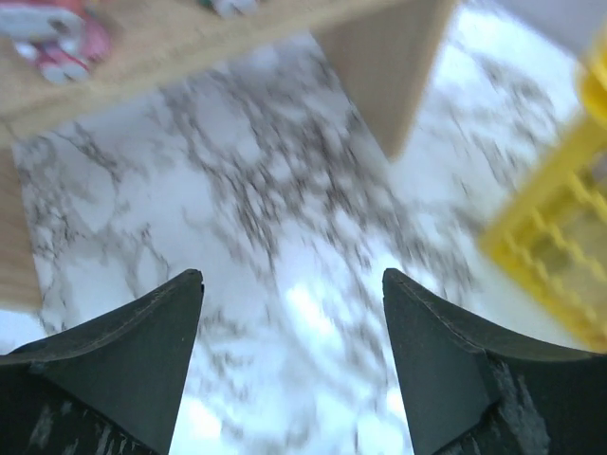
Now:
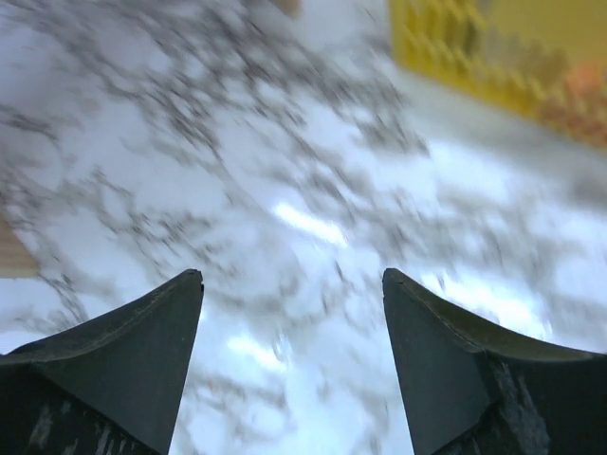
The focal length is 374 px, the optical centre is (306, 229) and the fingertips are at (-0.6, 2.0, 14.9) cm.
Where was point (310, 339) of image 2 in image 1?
out of view
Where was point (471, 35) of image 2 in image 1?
[564, 261]
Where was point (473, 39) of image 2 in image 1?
[564, 265]
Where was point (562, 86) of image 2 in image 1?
out of view
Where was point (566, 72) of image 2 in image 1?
out of view
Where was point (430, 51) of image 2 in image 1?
[525, 260]
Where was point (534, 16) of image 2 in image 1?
out of view
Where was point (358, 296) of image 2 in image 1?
out of view
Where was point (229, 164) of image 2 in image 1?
[280, 278]
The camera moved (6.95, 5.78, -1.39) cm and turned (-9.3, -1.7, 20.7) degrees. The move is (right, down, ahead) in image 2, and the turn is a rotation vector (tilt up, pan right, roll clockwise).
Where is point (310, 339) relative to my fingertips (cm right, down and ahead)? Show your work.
Same point in image 1: out of view, so can't triangulate
Depth ≈ 33.6 cm
Right of the camera = (x - centre x) * depth / focal length = (310 - 306) * 33.6 / 374 = 0.4 cm
Down from the camera = (y - centre y) * depth / focal length = (339 - 229) * 33.6 / 374 = 9.9 cm
From the fingertips = (right, down, depth) - fingertips = (0.4, 9.9, 33.6) - (-0.6, 2.0, 14.9) = (1.0, 7.9, 18.7) cm
Is that point where the fingertips would close? no
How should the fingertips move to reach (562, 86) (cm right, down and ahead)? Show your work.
Same point in image 1: out of view, so can't triangulate
Depth ≈ 27.1 cm
Right of the camera ≈ 18.9 cm
Down from the camera ≈ -10.5 cm
From the fingertips = (right, down, depth) - fingertips = (18.9, -10.5, 27.1) - (-0.6, 2.0, 14.9) = (19.5, -12.5, 12.2) cm
Is that point where the fingertips would close? no
